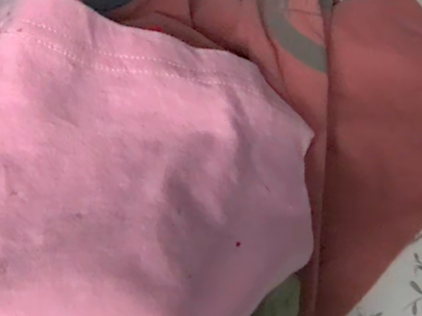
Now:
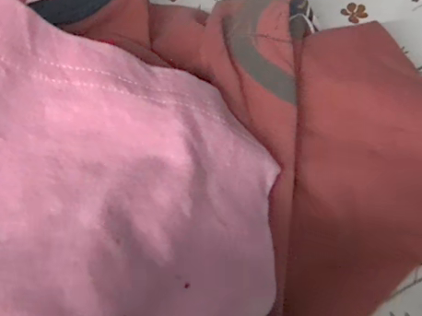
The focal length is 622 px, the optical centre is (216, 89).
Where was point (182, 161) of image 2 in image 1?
[229, 135]
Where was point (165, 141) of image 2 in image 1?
[212, 118]
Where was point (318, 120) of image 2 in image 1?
[347, 84]
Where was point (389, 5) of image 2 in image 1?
out of view
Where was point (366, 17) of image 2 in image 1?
out of view
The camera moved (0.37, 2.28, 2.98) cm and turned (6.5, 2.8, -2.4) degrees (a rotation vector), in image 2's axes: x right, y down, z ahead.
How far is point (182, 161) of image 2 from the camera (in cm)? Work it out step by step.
In image 1: (229, 135)
Lens distortion: small
Without the rotation = (229, 135) rotated by (-6.5, -2.8, 2.4) degrees = (195, 207)
Shift in y = 207 - 161 = 46 px
Pixels from centre = 207 - 89 = 118 px
Depth = (focal length × move down - pixels from centre × move ahead) / shift = (622 × 2.28 - 118 × 2.98) / 46 = (1418.16 - 351.64) / 46 = 1066.52 / 46 = 23.2 cm
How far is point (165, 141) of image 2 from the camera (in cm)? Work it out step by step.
In image 1: (212, 118)
Lens distortion: small
Without the rotation = (212, 118) rotated by (-6.5, -2.8, 2.4) degrees = (179, 189)
Shift in y = 189 - 141 = 48 px
Pixels from centre = 189 - 89 = 100 px
Depth = (focal length × move down - pixels from centre × move ahead) / shift = (622 × 2.28 - 100 × 2.98) / 48 = (1418.16 - 298) / 48 = 1120.16 / 48 = 23.3 cm
